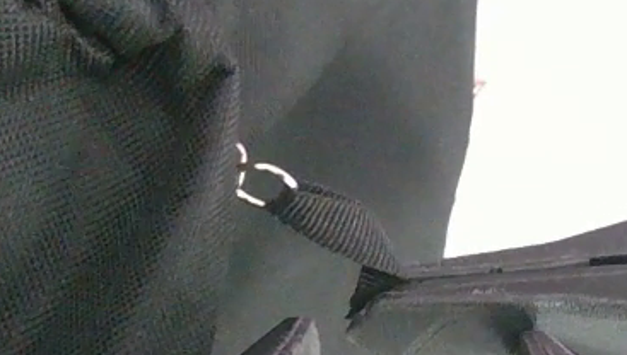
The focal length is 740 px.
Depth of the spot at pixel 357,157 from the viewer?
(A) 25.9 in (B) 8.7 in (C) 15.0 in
B
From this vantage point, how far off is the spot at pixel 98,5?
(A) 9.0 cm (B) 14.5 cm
B
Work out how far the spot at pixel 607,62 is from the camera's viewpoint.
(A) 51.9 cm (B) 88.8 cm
A
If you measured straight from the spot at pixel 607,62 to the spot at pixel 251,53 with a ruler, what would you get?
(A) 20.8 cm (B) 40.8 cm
B
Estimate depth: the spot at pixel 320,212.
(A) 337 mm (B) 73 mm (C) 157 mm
C
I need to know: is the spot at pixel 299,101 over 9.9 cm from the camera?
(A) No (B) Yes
B
